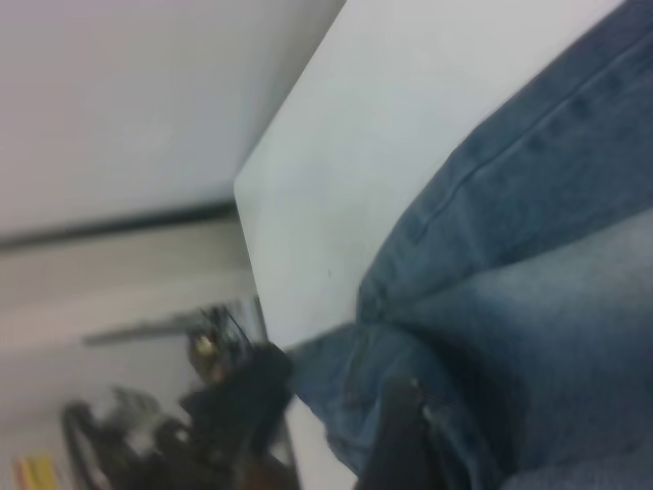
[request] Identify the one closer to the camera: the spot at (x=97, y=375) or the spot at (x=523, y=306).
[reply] The spot at (x=523, y=306)
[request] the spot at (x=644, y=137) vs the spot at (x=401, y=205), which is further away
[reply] The spot at (x=401, y=205)
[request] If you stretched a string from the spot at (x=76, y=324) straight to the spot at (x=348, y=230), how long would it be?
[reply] 0.562 meters
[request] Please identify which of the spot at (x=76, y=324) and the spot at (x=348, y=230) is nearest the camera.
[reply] The spot at (x=348, y=230)
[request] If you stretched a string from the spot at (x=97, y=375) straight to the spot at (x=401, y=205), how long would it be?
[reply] 2.580 meters
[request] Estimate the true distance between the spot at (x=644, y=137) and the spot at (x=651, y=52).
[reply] 0.028 meters
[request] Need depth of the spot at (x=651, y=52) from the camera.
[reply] 0.194 meters
